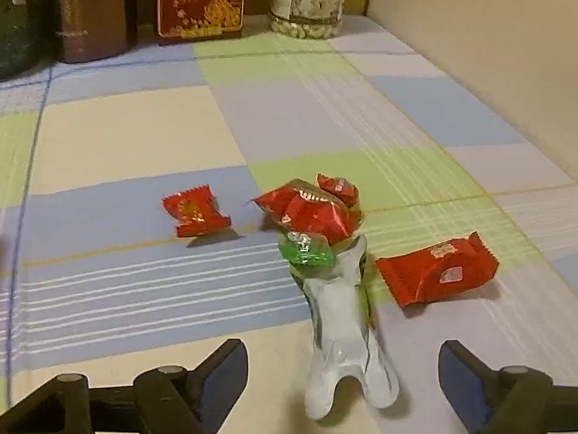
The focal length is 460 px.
If a sheet slid horizontally across the camera's lens and covered the small red candy at x=197, y=214 before the red packet at x=451, y=267, which side did it come in from, left or right?
1. left
2. right
1.
Working rightmost-first in the camera view, which should be grasped before the other, the small red candy at x=197, y=214 or the red packet at x=451, y=267?
1. the red packet
2. the small red candy
1.
